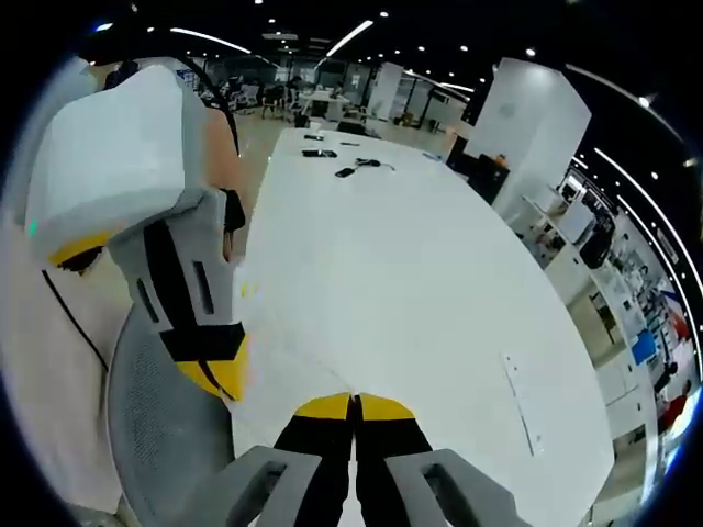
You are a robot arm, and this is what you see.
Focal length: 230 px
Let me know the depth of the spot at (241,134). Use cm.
358.2

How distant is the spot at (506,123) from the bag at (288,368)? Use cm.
325.5

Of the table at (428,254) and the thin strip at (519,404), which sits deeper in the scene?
table

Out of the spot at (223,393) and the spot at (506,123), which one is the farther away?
spot at (506,123)

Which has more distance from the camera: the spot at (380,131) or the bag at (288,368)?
spot at (380,131)

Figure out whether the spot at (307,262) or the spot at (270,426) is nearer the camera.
spot at (270,426)

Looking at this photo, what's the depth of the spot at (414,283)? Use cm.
55.1

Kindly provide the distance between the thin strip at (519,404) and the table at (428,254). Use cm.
48.4

